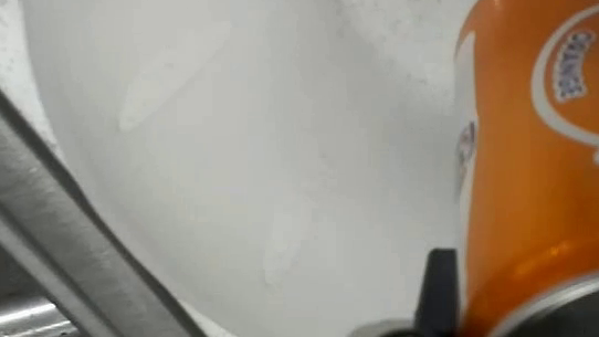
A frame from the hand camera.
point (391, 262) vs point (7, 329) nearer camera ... point (391, 262)
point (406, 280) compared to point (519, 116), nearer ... point (519, 116)
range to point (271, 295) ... 22.9 centimeters
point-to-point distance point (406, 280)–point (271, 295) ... 4.6 centimeters
